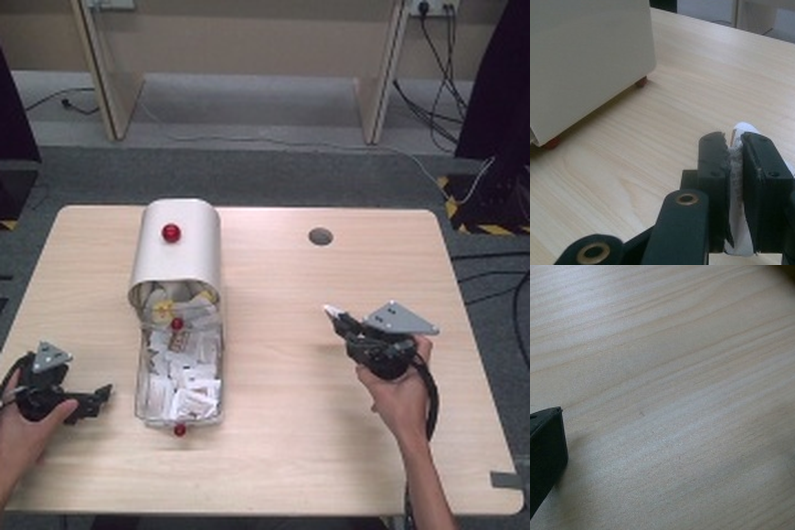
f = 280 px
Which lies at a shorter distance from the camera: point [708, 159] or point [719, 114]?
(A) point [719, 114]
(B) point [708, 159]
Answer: (B) point [708, 159]
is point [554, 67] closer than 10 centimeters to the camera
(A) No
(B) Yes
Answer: (A) No
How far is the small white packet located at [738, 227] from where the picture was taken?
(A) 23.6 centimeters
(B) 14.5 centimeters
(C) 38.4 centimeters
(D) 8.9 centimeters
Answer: (D) 8.9 centimeters
